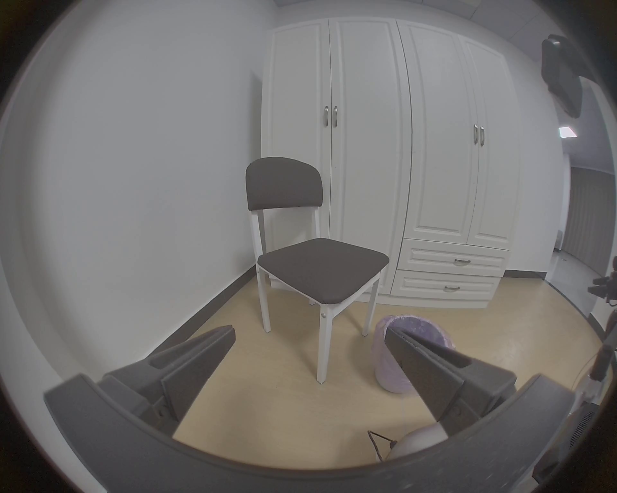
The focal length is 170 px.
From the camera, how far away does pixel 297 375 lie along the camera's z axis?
56.3 centimetres

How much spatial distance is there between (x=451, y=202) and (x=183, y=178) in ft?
4.339

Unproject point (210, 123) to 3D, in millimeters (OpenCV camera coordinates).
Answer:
(-527, -669, 683)

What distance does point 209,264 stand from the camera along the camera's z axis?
850 mm

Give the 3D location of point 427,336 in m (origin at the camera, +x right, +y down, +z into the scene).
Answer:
(0.438, 0.325, 0.483)

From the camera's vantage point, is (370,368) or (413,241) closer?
(370,368)

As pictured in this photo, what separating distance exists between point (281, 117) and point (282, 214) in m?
0.546

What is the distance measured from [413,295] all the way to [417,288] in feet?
0.172

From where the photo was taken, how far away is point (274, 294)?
1.103 meters

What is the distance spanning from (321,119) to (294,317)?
1066 mm

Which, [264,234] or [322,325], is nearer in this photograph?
[322,325]

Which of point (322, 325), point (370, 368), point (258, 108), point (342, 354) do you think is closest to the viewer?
point (322, 325)

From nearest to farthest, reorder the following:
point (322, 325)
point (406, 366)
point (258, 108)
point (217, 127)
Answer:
1. point (406, 366)
2. point (322, 325)
3. point (217, 127)
4. point (258, 108)

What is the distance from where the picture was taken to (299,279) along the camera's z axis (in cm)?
44.9

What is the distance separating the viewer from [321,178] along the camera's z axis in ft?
2.694

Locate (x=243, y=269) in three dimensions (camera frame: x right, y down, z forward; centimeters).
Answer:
(-47.2, 15.9, 116.3)

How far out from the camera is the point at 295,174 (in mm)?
666

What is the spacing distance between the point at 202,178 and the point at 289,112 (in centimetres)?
57.3

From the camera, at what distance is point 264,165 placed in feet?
1.849

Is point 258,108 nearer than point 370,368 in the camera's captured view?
No

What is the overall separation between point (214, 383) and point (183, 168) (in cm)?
93.7

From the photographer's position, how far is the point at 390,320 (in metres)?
0.539

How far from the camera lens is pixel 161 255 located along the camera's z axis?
0.566m
